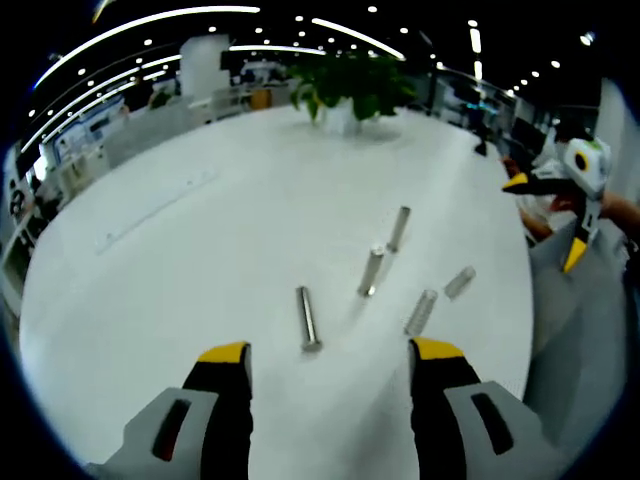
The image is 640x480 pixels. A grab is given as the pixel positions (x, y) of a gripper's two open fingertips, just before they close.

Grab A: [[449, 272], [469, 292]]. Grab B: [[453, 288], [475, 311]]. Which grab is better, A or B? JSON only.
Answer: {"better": "A", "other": "finger_hits_object"}

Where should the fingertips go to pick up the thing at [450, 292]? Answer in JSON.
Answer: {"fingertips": [[450, 270], [471, 292]]}

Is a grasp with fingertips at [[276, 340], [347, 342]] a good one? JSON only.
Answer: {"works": true}

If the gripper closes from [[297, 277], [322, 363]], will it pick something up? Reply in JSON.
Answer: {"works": true}

